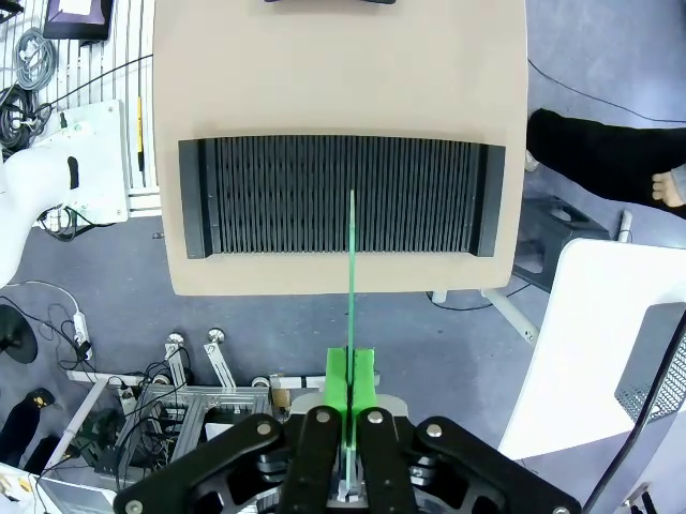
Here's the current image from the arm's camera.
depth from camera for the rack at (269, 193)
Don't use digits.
fifty-six centimetres
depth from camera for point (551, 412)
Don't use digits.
eighty-two centimetres
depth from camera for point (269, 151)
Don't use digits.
fifty-four centimetres
